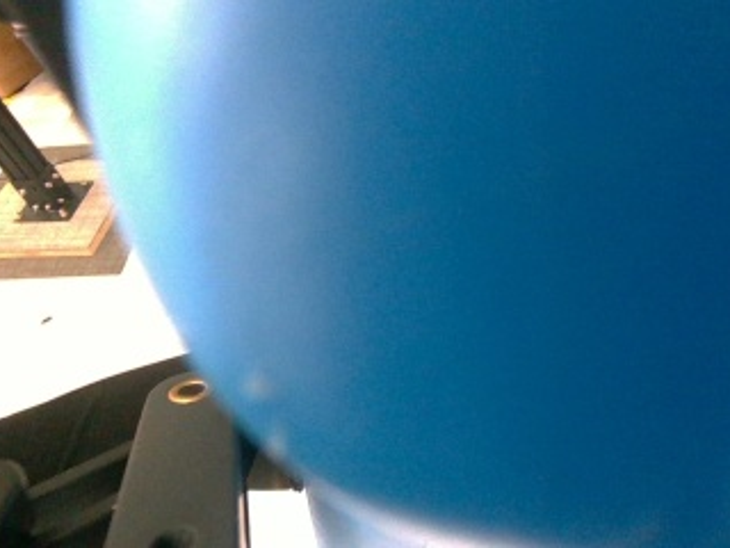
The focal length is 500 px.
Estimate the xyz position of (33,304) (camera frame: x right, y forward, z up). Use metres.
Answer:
(-0.783, 1.210, -0.073)

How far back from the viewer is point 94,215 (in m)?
1.414

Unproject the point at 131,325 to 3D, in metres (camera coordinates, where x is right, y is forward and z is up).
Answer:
(-0.524, 1.142, -0.116)

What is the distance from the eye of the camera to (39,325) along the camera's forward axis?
1165 millimetres

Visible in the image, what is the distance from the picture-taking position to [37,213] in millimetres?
1437

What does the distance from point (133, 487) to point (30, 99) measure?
94.06 inches

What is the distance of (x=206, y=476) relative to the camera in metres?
0.066

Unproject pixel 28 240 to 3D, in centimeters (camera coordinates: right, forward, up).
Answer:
(-89.4, 136.3, 8.8)

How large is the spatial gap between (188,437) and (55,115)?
2.184 m

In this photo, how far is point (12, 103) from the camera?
1.970 meters

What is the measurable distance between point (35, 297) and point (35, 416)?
974 millimetres

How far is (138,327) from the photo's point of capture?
3.729 feet

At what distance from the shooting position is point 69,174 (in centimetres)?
158.9

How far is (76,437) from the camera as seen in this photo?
0.385 m

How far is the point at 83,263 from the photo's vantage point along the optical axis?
129.1 centimetres
